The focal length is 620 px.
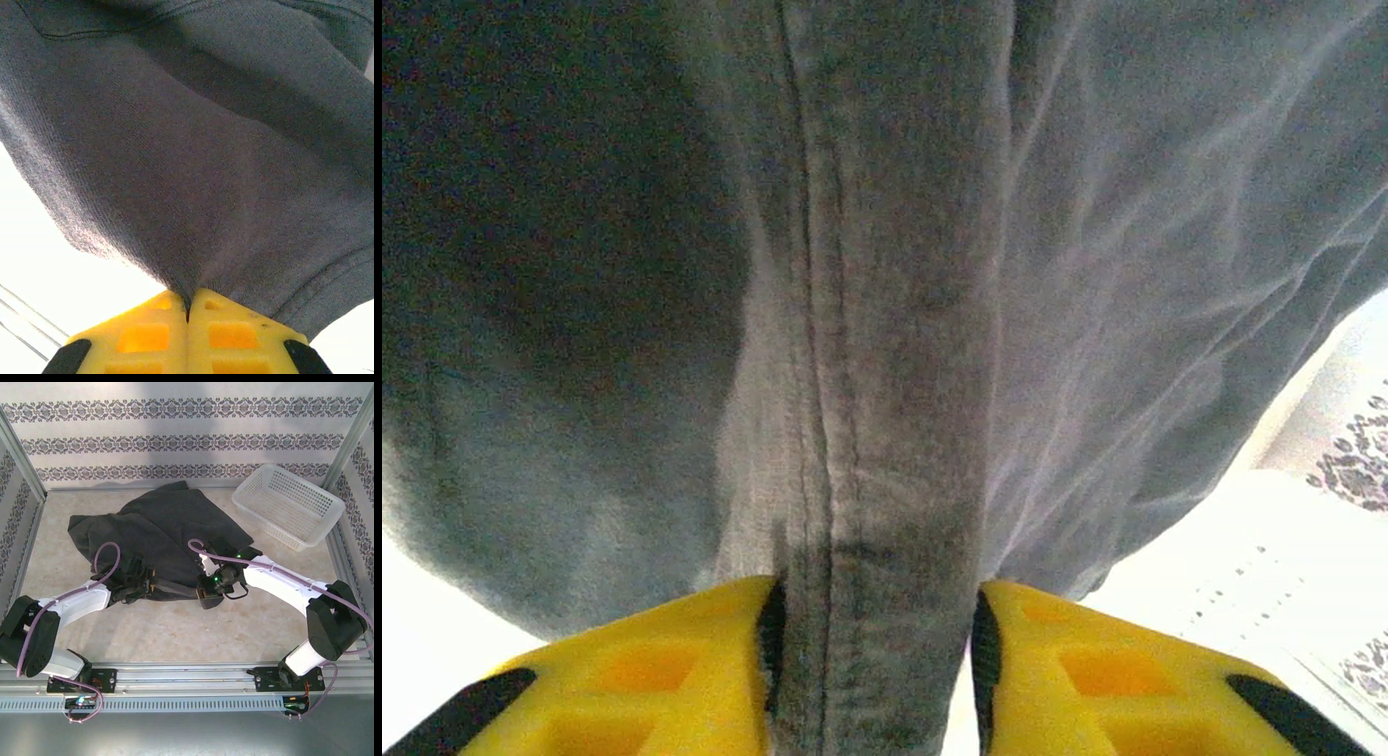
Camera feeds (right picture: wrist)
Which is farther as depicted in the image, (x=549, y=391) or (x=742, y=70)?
(x=549, y=391)

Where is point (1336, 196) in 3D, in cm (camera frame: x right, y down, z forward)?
(14.4, -5.8, 19.1)

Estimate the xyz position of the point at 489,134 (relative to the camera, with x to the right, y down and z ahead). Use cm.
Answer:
(-5.1, -3.3, 8.0)

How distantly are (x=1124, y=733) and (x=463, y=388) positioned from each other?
100 mm

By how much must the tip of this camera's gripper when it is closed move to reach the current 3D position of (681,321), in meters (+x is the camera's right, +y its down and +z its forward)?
(-0.033, -0.044, 0.010)

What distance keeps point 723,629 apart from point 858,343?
0.123 ft

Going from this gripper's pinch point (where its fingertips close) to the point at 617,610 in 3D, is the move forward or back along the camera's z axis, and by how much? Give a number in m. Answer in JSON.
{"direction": "forward", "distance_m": 0.037}

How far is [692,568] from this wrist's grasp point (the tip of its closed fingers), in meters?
0.06

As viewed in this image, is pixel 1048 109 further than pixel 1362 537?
No

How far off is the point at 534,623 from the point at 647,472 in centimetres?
4.1

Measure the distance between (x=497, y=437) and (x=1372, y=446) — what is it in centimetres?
65.2

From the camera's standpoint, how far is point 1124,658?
0.07 m

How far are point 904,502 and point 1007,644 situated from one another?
2.0 cm

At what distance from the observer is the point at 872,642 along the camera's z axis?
0.08 metres

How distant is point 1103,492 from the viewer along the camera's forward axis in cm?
31.3

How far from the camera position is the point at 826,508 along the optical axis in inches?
3.11

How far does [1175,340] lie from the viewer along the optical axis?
0.20 metres

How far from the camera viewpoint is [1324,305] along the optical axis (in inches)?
10.96

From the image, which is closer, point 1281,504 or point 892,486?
point 892,486

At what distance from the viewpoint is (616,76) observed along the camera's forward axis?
82mm

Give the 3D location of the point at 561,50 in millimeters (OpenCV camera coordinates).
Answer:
(-40, -42, 77)

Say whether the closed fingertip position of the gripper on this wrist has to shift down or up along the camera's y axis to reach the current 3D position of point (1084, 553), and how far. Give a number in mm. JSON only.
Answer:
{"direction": "down", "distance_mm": 62}

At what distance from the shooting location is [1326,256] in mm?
259

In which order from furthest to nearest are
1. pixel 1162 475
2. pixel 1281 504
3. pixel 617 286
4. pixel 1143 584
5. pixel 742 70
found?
pixel 1281 504 → pixel 1143 584 → pixel 1162 475 → pixel 617 286 → pixel 742 70

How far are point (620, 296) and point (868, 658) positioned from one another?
68 millimetres

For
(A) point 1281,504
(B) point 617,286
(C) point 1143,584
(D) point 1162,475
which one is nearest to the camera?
(B) point 617,286

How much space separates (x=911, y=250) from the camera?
7.1 cm
